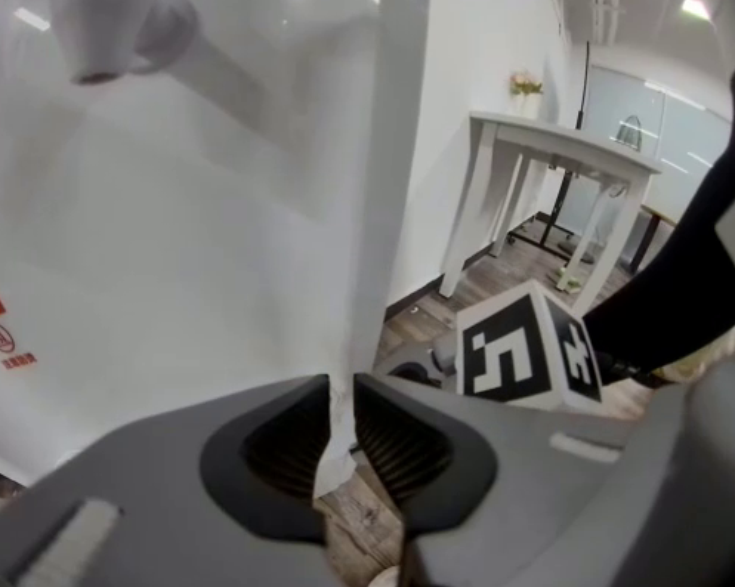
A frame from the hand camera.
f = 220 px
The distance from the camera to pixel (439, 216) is 73 centimeters.
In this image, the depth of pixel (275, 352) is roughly 12 centimeters.
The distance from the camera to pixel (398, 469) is 8 centimeters.
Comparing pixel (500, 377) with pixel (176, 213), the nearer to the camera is pixel (176, 213).
